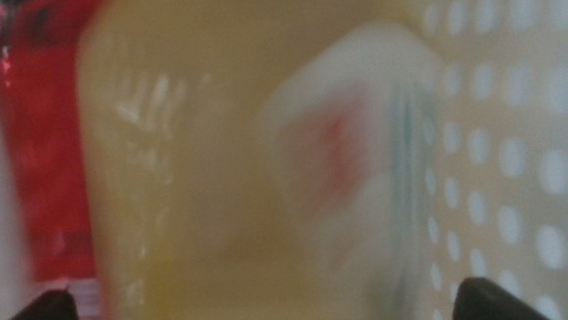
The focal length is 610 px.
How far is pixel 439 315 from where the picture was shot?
0.735ft

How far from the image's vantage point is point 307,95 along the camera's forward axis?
20.8 cm

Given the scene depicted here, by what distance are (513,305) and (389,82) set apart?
0.375 feet

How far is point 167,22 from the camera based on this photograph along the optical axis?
0.200 metres

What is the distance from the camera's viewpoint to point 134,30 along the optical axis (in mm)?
199

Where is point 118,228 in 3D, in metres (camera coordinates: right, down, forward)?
(-0.058, 0.024, 0.211)

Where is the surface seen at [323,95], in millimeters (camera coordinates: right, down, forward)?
(13, -22, 208)

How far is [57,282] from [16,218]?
27 millimetres

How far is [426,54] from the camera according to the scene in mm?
207

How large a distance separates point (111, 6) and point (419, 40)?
0.330 ft

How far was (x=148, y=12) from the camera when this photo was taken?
198 millimetres

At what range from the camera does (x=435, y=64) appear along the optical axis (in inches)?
8.19

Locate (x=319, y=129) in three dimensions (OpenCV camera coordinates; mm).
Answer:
(12, -10, 210)

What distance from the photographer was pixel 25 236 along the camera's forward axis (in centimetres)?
20.9

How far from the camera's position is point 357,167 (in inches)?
8.38
